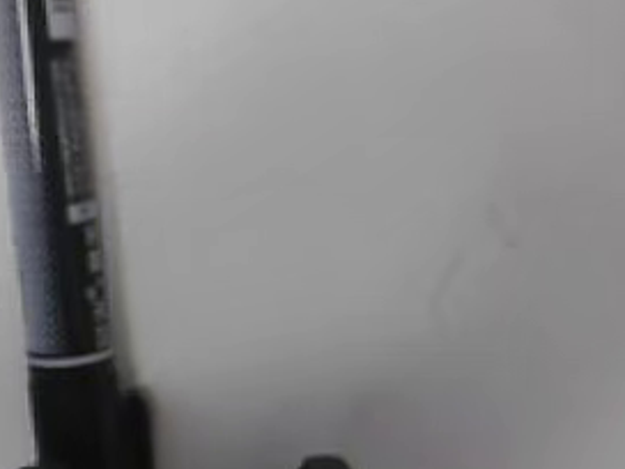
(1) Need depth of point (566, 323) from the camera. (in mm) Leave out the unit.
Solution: 147
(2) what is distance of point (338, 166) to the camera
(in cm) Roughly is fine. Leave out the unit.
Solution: 14
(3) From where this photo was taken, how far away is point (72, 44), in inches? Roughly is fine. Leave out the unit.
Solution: 5
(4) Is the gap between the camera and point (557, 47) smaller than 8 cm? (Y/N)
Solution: N.
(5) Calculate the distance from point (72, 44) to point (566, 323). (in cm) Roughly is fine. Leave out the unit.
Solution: 7
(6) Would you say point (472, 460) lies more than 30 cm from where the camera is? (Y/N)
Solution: N.
